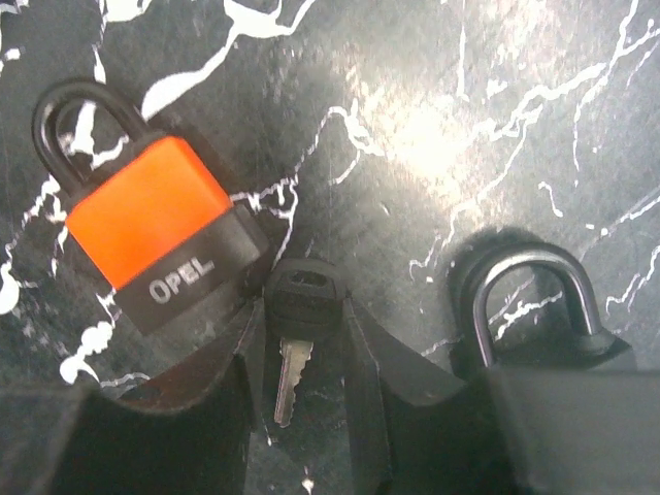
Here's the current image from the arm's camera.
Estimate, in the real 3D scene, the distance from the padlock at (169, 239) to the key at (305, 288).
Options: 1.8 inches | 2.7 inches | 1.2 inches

1.8 inches

